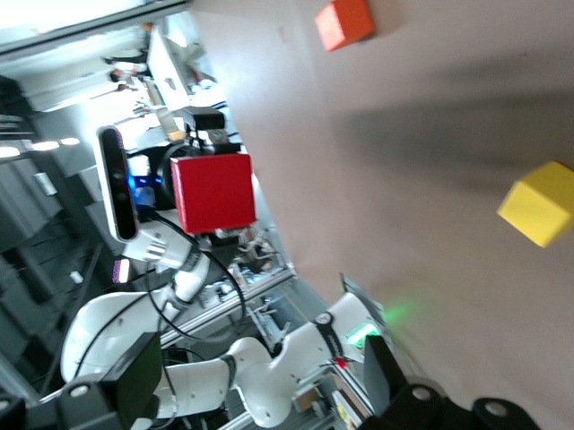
Input: When passing the red block located at (212, 184) over to the yellow cube located at (536, 206), does the object travel leftward in the photo?
Output: no
Input: Going by the picture, should the yellow cube located at (536, 206) be shifted right or left to make it less off-centre?
Output: left
